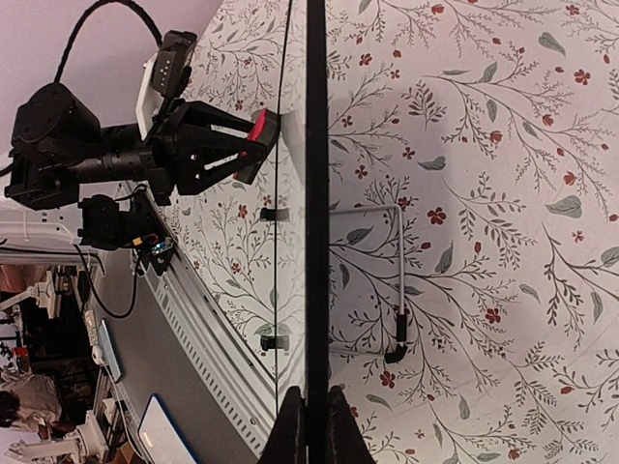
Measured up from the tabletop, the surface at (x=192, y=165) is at 14.3 cm.
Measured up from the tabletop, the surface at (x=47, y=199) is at 24.3 cm.
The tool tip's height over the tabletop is 22.1 cm.
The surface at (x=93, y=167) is 20.7 cm above the tabletop.
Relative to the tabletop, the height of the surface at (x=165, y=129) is 17.1 cm.
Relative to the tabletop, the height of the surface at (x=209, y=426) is 0.0 cm.
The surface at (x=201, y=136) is 14.9 cm above the tabletop.
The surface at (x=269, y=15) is 0.0 cm above the tabletop.
